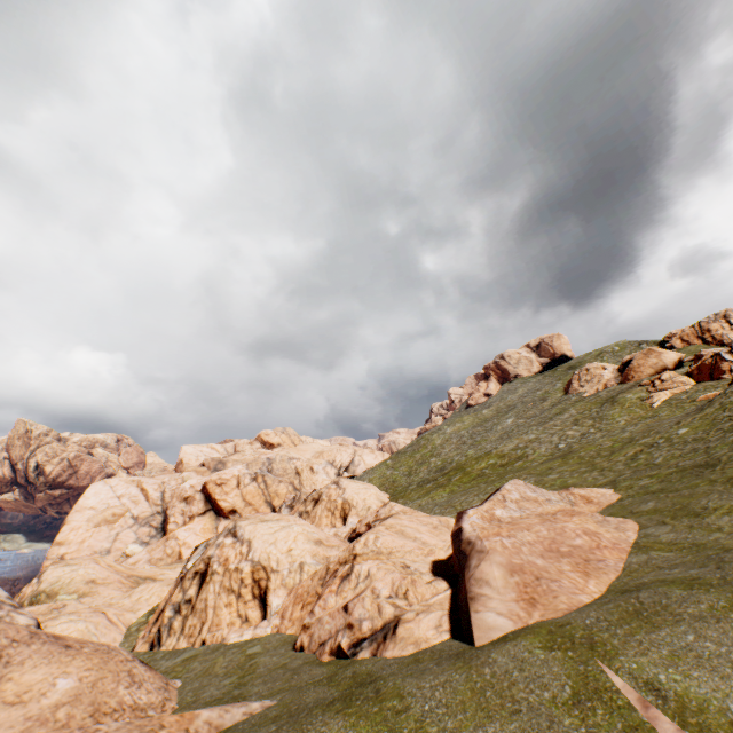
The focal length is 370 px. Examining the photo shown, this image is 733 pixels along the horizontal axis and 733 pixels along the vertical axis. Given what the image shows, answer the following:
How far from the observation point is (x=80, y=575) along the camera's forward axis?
1318 inches

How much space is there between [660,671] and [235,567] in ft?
68.4

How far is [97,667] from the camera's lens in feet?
37.4

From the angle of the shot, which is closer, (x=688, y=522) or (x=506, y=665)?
(x=506, y=665)

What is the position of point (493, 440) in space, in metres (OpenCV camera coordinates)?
(24.37, 14.22, 70.56)

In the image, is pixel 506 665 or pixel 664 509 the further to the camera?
pixel 664 509

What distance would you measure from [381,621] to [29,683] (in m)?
9.86

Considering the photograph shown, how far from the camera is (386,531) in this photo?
61.9 ft

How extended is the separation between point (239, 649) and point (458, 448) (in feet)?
222

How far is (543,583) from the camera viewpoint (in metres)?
8.97

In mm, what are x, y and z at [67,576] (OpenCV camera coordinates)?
(-27248, 19121, 33344)

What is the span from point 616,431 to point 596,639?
44.8m

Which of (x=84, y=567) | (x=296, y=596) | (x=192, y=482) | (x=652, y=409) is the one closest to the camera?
(x=296, y=596)

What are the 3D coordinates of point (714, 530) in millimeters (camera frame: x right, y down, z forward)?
(9877, 4670, 10414)

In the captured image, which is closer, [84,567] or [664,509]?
[664,509]

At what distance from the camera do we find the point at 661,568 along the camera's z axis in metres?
9.11

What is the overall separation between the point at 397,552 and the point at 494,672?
11.7 meters

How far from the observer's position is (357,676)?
857 centimetres

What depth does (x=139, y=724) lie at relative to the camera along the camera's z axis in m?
7.50

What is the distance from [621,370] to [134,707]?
82.8 metres

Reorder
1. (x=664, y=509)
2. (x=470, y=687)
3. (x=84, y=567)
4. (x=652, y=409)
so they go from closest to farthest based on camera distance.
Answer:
(x=470, y=687)
(x=664, y=509)
(x=84, y=567)
(x=652, y=409)

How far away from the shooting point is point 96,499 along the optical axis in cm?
7394

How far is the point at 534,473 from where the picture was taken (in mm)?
33031
